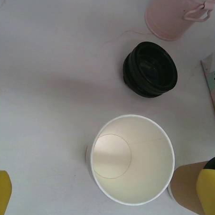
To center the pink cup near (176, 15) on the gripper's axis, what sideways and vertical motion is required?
Right by 5.0 inches and up by 3.2 inches.
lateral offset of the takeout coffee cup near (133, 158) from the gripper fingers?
Right by 1.8 inches.
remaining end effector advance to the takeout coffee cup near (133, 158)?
Approximately 5.5 inches.
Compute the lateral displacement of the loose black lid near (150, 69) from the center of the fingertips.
Right by 3.2 inches.
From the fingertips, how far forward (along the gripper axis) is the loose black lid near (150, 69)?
Approximately 9.8 inches.
